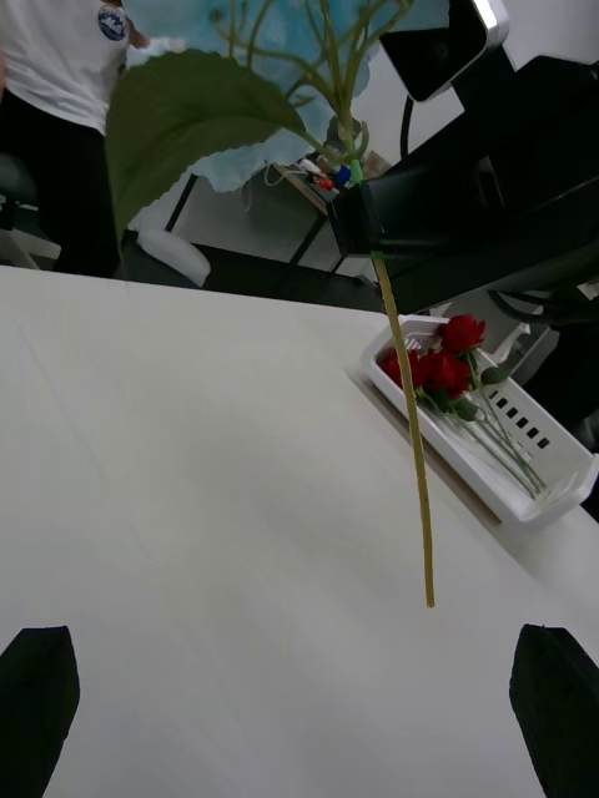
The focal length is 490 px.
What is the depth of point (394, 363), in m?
0.773
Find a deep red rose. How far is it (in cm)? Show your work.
Position in the image: (458, 333)
Edges: (442, 341), (485, 323)
Span in the image = sqrt((485 - 442)^2 + (341 - 323)^2) = 47 px
True span: about 8.1 cm
Distance from the camera = focal length * true span / span in the image = 490 * 8.1 / 47 = 84.4 cm
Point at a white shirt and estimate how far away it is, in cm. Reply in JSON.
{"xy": [65, 59], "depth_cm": 117.0}
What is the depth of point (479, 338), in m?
0.879
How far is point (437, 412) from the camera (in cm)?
83.4
